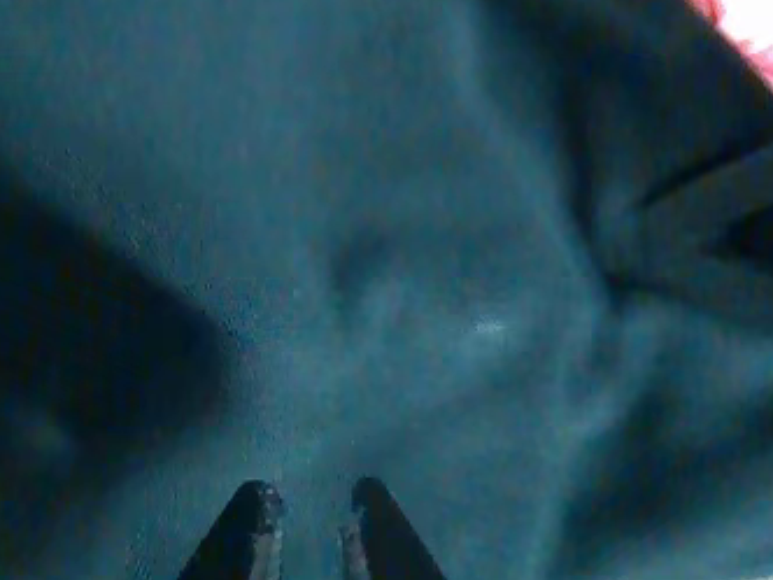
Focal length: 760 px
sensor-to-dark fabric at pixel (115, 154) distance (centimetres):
17
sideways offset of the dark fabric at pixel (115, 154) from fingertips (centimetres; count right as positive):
-4
